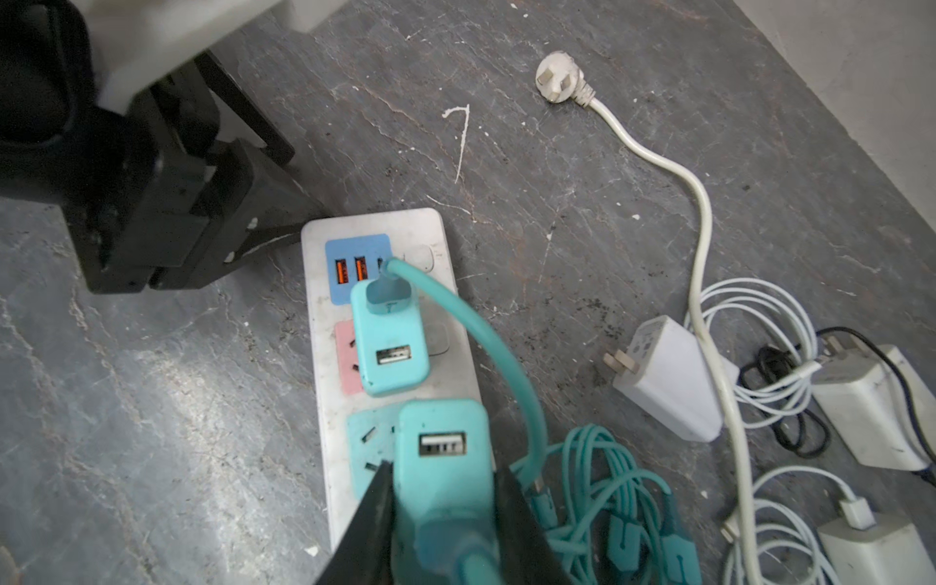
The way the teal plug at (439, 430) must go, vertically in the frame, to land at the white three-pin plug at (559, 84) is up.
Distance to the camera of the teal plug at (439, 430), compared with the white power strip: closer.
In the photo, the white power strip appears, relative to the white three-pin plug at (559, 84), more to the left.
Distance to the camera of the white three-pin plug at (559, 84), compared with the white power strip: farther.
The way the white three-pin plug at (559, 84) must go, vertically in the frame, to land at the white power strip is down.
